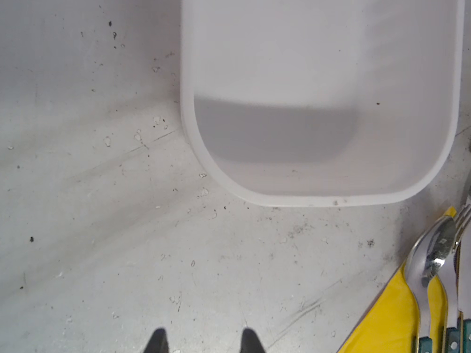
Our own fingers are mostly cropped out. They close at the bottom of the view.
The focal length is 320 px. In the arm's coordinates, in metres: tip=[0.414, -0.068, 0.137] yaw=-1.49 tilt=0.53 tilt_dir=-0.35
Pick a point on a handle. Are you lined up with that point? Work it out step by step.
Handle: at (423, 347)
Where the gripper would land: (161, 253)
Error right in the image ≈ 0.211 m
Error up in the image ≈ -0.083 m
Image right, in the arm's axes = (cos(yaw), sin(yaw)) = (cos(-1.49), sin(-1.49)) = (0.081, -0.997)
Image up, in the arm's axes = (-sin(yaw), cos(yaw)) = (0.997, 0.081)
Move = error right × image right + error up × image up = 0.211 × (0.081, -0.997) + (-0.083) × (0.997, 0.081) = (-0.066, -0.217) m
Goal = tip + move = (0.414, -0.068) + (-0.066, -0.217) = (0.348, -0.285) m
Distance to move = √((-0.066)² + (-0.217)²) = 0.227 m
Lined up (within 0.02 m)? 0.227 ≥ 0.02, so no
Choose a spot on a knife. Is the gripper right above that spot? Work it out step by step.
Knife: at (467, 247)
Where the gripper would land: (161, 253)
Error right in the image ≈ 0.269 m
Error up in the image ≈ -0.013 m
Image right, in the arm's axes = (cos(yaw), sin(yaw)) = (cos(-1.49), sin(-1.49)) = (0.081, -0.997)
Image up, in the arm's axes = (-sin(yaw), cos(yaw)) = (0.997, 0.081)
Move = error right × image right + error up × image up = 0.269 × (0.081, -0.997) + (-0.013) × (0.997, 0.081) = (0.009, -0.269) m
Goal = tip + move = (0.414, -0.068) + (0.009, -0.269) = (0.423, -0.337) m
Distance to move = √(0.009² + (-0.269)²) = 0.269 m
Lined up (within 0.02 m)? 0.269 ≥ 0.02, so no
